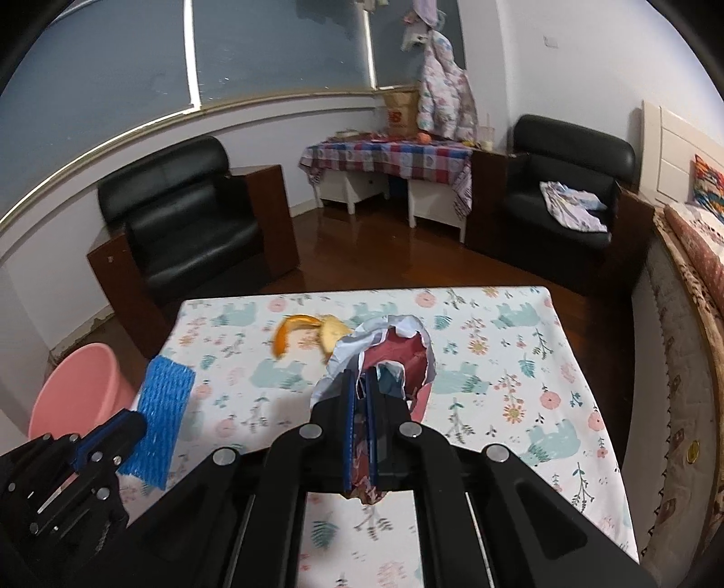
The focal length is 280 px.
(1) From this vantage point, how far off is the surface at (278,228) in centimeters?
Solution: ~118.8cm
(2) The surface at (278,228) from the surface at (537,183), distance in centimeters?
Solution: ~138.4cm
(3) How far is the surface at (502,154) located from the surface at (354,279) in centimeters?
Solution: ~92.6cm
(4) how far away is the surface at (405,81) from the camera in this shot
Give it in centimeters.
Solution: ~173.2cm
